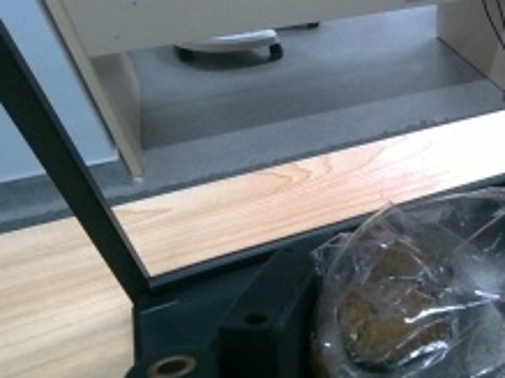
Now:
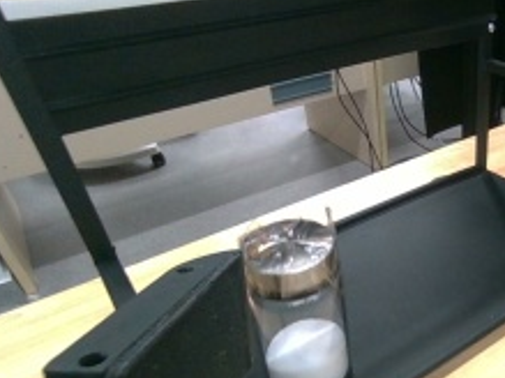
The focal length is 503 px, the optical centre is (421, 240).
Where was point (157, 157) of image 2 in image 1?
[275, 49]
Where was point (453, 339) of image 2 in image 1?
out of view
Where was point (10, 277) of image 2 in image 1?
[117, 156]
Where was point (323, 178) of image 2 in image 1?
[447, 95]
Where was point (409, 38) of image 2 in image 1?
out of view
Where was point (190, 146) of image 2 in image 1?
[310, 40]
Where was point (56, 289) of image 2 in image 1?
[159, 174]
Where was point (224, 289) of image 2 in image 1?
on the gripper
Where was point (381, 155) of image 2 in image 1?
out of view
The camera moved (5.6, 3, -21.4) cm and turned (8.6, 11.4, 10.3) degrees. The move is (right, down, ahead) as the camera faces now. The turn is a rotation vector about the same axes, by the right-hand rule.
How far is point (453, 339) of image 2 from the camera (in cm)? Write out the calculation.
Match in image 1: out of view, so can't triangulate
Depth ~ 37.6 cm
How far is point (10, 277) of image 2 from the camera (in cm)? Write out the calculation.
Match in image 1: (117, 156)
Lens distortion: too large to triangulate
Depth ~ 142.4 cm
